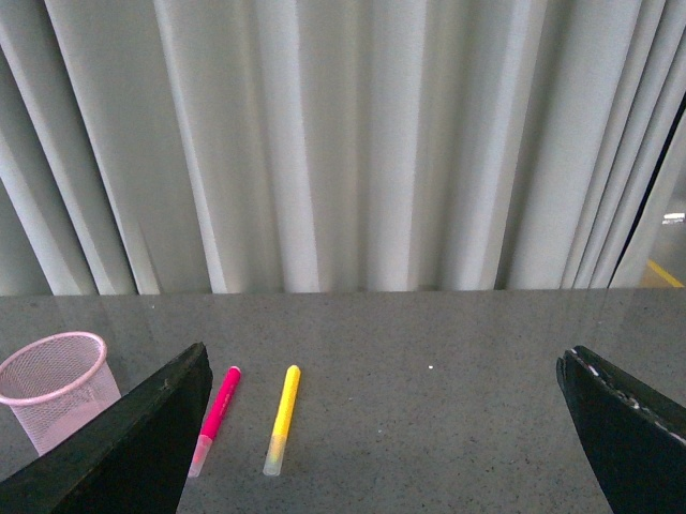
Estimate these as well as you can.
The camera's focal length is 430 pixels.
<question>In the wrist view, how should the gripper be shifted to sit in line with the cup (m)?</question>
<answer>Left by 0.244m / down by 0.197m.</answer>
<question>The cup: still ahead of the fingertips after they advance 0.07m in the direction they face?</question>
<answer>Yep.</answer>
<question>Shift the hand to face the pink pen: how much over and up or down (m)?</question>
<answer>Left by 0.141m / down by 0.288m.</answer>
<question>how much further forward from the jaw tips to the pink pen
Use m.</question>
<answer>0.230m.</answer>
